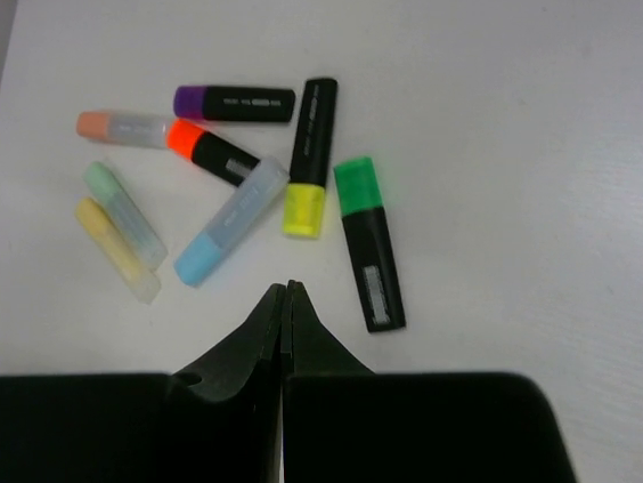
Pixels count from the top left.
(1) Sweeping upward from the bottom border of the picture, would the light blue highlighter at [268, 179] be reached before the purple cap at [189, 96]?
Solution: yes
(2) One person says the orange-capped highlighter at [200, 145] is left of the green cap at [356, 182] in the camera view; another says right. Which word did the correct person use: right or left?
Solution: left
(3) Of two statements, 'the orange-capped highlighter at [200, 145] is left of the centre' and 'the orange-capped highlighter at [200, 145] is right of the centre', which is true, the first or the second?
Solution: the first
(4) To slide the green cap at [356, 182] until it touches the purple cap at [189, 96], which way, left or right, must the green cap at [356, 182] be pushed as seen in the image?
Solution: left
